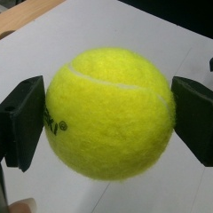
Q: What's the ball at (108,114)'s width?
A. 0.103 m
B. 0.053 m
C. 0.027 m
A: B.
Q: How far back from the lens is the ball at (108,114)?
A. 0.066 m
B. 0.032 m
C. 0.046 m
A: A.
